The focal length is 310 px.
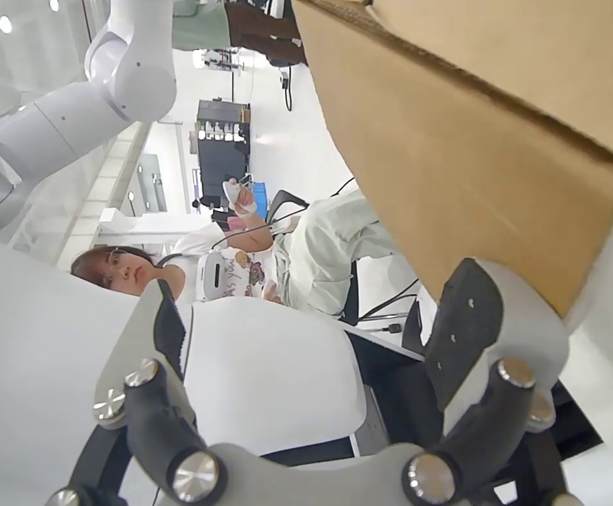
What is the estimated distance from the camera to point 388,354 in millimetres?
591

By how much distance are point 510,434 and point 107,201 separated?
6410 mm

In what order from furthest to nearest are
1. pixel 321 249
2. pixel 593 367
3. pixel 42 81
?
pixel 42 81, pixel 321 249, pixel 593 367

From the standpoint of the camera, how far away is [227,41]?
2578 millimetres

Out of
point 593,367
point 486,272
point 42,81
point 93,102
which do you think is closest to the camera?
point 486,272

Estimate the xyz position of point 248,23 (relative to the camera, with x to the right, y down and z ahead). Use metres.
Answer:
(-0.483, -1.837, 2.539)

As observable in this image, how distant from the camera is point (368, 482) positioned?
0.176ft

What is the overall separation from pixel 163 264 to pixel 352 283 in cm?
61.0

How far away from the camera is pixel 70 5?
4976 millimetres

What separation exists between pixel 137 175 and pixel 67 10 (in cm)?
275.7

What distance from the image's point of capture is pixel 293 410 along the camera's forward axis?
0.961ft

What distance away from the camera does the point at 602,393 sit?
17.3 cm

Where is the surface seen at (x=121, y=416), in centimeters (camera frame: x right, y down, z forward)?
(-4.7, 4.1, 7.6)

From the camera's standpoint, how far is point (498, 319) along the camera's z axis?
0.07 m

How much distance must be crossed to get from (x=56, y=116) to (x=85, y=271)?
0.62 m

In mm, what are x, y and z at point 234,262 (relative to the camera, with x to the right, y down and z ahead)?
(-252, 38, 1055)

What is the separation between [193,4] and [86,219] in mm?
4262

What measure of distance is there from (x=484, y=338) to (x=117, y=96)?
0.55 m

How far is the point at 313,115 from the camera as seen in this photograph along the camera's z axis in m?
2.87

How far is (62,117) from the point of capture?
17.22 inches

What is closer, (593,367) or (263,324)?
(593,367)

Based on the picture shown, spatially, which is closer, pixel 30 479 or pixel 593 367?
pixel 593 367

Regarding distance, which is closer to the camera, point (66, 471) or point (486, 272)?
point (486, 272)
